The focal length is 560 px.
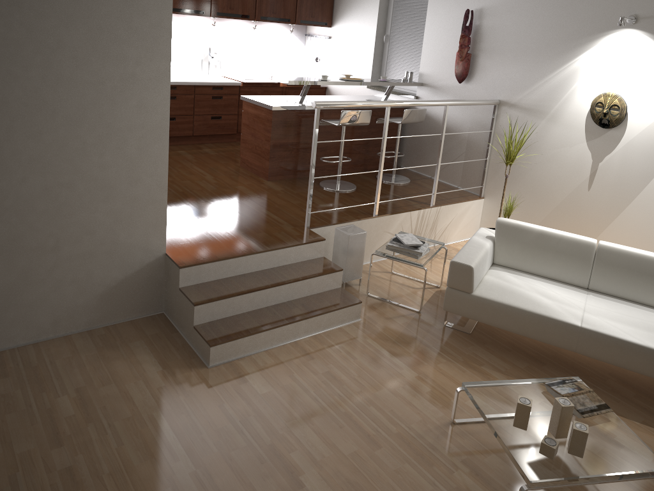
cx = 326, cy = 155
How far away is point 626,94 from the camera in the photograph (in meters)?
4.73

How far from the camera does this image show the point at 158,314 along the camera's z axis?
13.0 feet

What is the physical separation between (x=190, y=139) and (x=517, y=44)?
402 centimetres

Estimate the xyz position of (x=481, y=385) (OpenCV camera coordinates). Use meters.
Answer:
(0.85, 1.26, 3.08)

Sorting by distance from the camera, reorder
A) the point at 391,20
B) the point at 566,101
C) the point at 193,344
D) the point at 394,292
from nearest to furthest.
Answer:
the point at 193,344 < the point at 394,292 < the point at 566,101 < the point at 391,20

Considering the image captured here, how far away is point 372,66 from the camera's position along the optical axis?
728cm

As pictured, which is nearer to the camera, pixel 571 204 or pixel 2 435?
pixel 2 435

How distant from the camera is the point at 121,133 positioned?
11.5 feet

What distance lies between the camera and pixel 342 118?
17.9 ft

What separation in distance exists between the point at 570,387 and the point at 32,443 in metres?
2.78

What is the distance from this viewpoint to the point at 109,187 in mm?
3547

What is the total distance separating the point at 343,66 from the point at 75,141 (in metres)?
4.86

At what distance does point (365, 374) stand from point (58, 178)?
2.23 m

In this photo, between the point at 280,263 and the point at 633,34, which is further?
the point at 633,34

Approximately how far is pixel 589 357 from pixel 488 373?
0.64 m

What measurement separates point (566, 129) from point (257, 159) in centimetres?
308

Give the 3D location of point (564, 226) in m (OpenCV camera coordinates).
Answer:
(2.23, 0.66, 5.25)

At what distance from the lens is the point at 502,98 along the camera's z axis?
5.71 meters

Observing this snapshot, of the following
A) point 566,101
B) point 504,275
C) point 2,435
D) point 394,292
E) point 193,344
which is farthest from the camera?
point 566,101

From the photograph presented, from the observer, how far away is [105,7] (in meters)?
3.28

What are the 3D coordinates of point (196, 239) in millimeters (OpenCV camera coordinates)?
(-974, 622, 4171)

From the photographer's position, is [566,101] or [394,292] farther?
[566,101]

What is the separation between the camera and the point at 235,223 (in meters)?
4.56
